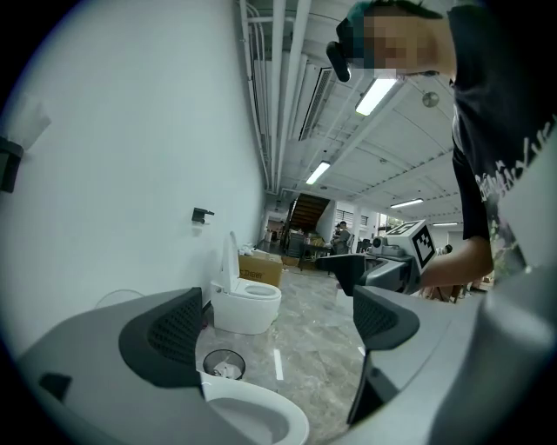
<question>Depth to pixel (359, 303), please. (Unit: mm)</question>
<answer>Looks like 71 mm.</answer>
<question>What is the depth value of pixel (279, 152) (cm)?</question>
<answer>About 237.9 cm from the camera.</answer>
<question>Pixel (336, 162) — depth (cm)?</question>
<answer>257.6 cm, roughly.</answer>
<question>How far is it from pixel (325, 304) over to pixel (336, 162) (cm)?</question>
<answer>My estimate is 279.4 cm.</answer>
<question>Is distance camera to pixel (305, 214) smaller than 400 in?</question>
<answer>Yep.</answer>
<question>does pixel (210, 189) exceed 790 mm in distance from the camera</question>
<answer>Yep.</answer>
